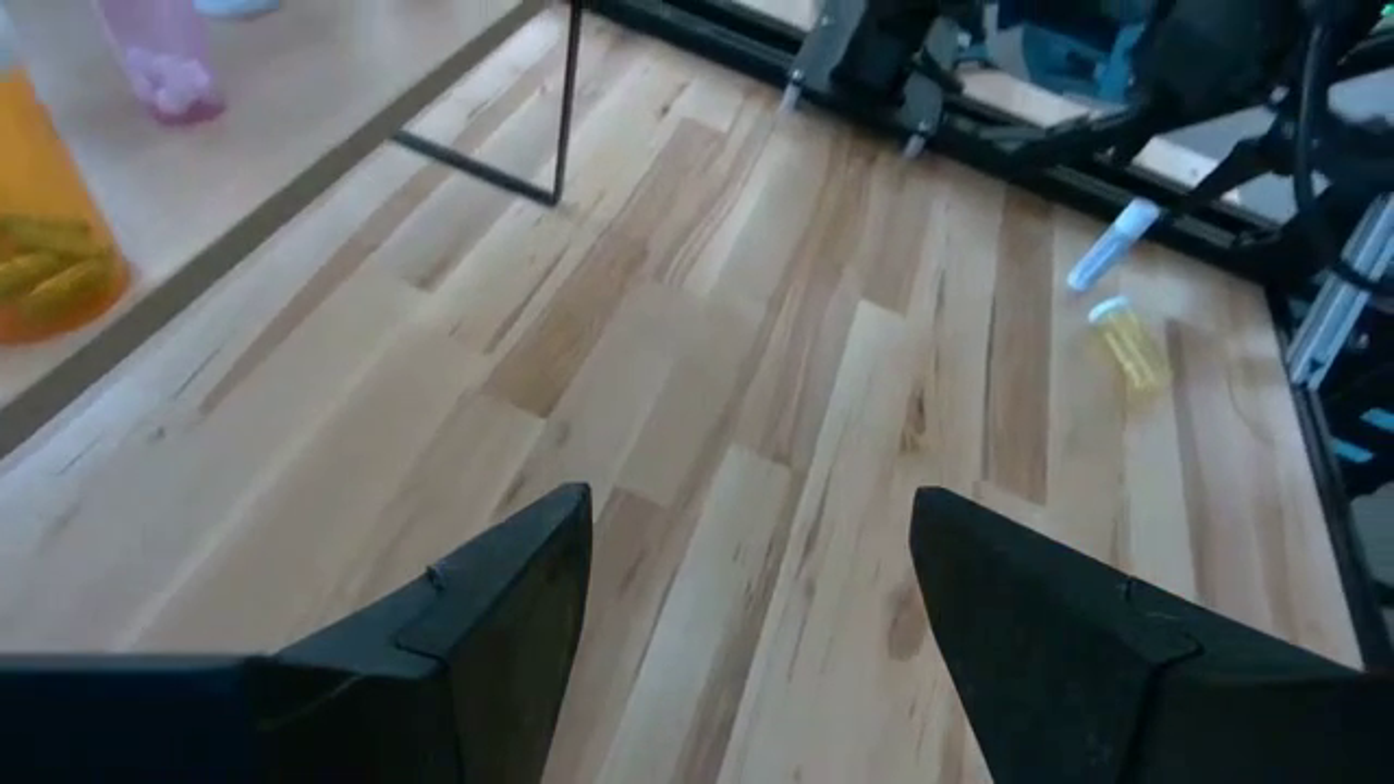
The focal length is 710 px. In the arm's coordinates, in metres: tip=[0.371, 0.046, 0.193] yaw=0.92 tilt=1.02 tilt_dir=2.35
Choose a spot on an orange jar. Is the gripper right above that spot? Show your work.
Orange jar: pixel (66, 273)
Going straight down, the gripper lands at: (613, 771)
Error right in the picture: about -0.150 m
Error up in the picture: about 0.070 m
Picture right, in the arm's axes = (cos(yaw), sin(yaw)) = (cos(0.92), sin(0.92)) = (0.606, 0.796)
Picture up, in the arm's axes = (-sin(yaw), cos(yaw)) = (-0.796, 0.606)
Move = error right * picture right + error up * picture up = -0.150 * (0.606, 0.796) + 0.070 * (-0.796, 0.606) = (-0.147, -0.077) m
Target = tip + move = (0.371, 0.046) + (-0.147, -0.077) = (0.224, -0.031) m
Distance to move = sqrt((-0.147)^2 + (-0.077)^2) = 0.166 m
Lined up (within 0.02 m)? 0.166 >= 0.02, so no
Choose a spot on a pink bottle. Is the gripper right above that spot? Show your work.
Pink bottle: pixel (153, 35)
Going straight down, the gripper lands at: (613, 771)
Error right in the picture: about -0.162 m
Error up in the picture: about 0.150 m
Picture right, in the arm's axes = (cos(yaw), sin(yaw)) = (cos(0.92), sin(0.92)) = (0.606, 0.796)
Picture up, in the arm's axes = (-sin(yaw), cos(yaw)) = (-0.796, 0.606)
Move = error right * picture right + error up * picture up = -0.162 * (0.606, 0.796) + 0.150 * (-0.796, 0.606) = (-0.218, -0.038) m
Target = tip + move = (0.371, 0.046) + (-0.218, -0.038) = (0.153, 0.008) m
Distance to move = sqrt((-0.218)^2 + (-0.038)^2) = 0.221 m
Lined up (within 0.02 m)? 0.221 >= 0.02, so no
